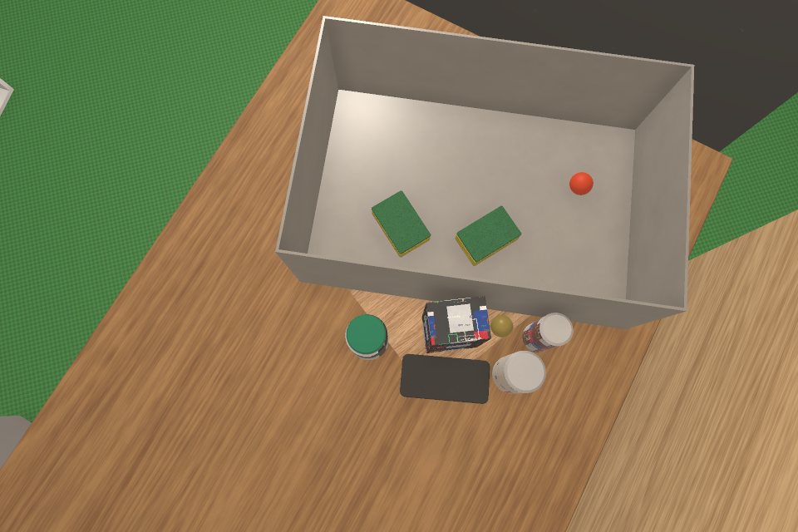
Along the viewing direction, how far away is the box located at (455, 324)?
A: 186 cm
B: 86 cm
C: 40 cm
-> B
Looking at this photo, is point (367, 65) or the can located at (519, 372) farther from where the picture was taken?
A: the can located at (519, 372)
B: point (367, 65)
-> B
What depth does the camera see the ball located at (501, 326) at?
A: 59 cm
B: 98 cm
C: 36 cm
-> B
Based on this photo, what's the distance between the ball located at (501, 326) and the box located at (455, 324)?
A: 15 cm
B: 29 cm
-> A
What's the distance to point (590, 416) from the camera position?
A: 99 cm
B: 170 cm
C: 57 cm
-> A
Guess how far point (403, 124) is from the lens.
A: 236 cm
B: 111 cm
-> B
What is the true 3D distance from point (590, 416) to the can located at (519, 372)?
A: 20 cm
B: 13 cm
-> A
